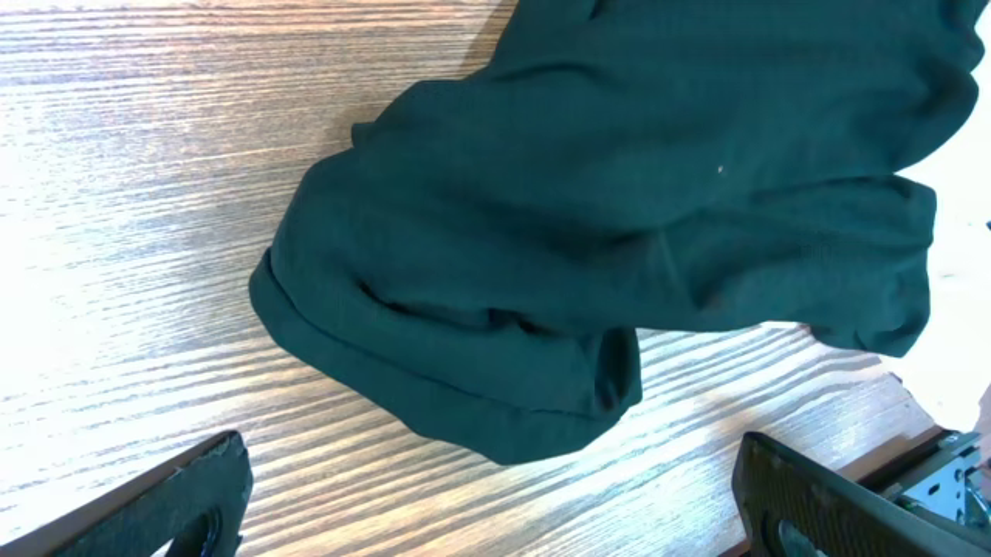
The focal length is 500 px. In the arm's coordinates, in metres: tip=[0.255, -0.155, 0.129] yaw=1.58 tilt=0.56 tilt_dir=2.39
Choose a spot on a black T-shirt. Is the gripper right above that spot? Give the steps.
Black T-shirt: at (621, 201)
Spot straight below the gripper: (378, 348)
Offset right in the image: about 0.111 m
Offset up in the image: about 0.062 m
Image right, in the arm's axes = (cos(yaw), sin(yaw)) = (cos(1.58), sin(1.58)) = (-0.009, 1.000)
Image up, in the arm's axes = (-sin(yaw), cos(yaw)) = (-1.000, -0.009)
Move = offset right * image right + offset up * image up = 0.111 * (-0.009, 1.000) + 0.062 * (-1.000, -0.009) = (-0.063, 0.110) m
Target = tip + move = (0.255, -0.155) + (-0.063, 0.110) = (0.192, -0.045) m
Length of the move = sqrt((-0.063)^2 + 0.110^2) = 0.127 m
Lined up (within 0.02 m)? 0.127 >= 0.02, so no
